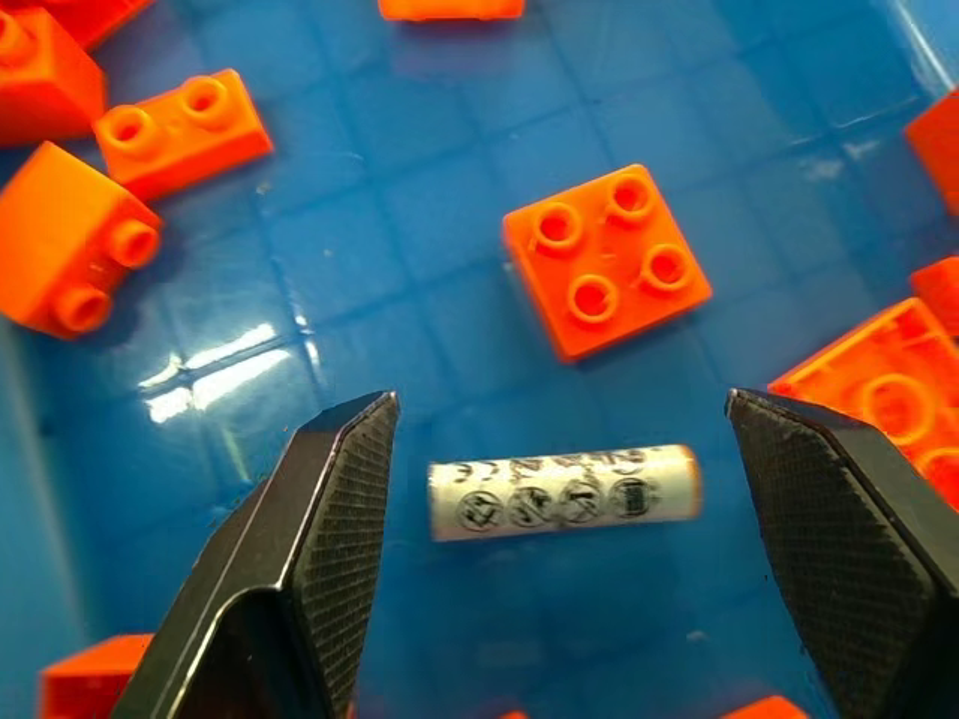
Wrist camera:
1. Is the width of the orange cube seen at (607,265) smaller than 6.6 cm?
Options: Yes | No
Yes
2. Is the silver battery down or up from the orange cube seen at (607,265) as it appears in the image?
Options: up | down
down
